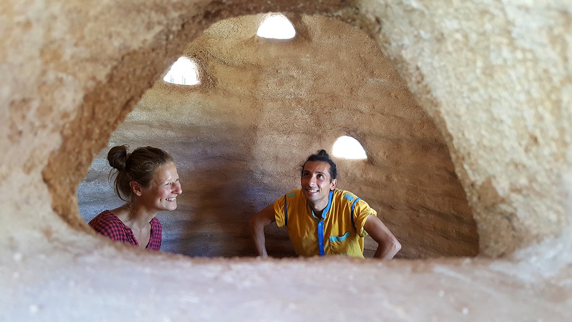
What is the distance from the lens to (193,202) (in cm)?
355

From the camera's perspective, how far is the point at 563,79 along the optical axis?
1.27 meters

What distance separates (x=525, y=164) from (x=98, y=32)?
4.06 feet

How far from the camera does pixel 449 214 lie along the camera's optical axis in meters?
3.18

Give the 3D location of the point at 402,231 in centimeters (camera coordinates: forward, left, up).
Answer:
(342, -77, -46)

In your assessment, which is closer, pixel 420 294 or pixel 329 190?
pixel 420 294

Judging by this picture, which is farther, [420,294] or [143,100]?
[143,100]

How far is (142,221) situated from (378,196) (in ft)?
5.49

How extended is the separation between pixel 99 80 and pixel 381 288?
3.21 feet

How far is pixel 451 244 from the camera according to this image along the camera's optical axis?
319cm

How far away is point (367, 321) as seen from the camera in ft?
3.23

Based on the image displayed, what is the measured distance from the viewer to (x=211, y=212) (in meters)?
3.60

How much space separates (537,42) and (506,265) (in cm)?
57

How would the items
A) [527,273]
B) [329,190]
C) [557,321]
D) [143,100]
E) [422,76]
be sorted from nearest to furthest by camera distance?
[557,321] → [527,273] → [422,76] → [329,190] → [143,100]

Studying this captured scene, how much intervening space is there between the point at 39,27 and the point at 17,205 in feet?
1.49

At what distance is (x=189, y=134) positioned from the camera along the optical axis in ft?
11.2

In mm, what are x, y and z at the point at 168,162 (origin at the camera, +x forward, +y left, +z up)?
(2438, 551, -9)

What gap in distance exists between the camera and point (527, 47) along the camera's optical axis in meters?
1.28

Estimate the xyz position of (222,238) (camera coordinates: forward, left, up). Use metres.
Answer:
(3.66, 0.45, -0.54)

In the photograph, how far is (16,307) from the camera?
1.02 m

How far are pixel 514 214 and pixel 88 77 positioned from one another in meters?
1.30

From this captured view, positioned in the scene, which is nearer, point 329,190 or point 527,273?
point 527,273

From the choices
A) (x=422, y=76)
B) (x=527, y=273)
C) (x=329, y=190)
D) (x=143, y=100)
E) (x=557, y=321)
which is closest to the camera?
(x=557, y=321)
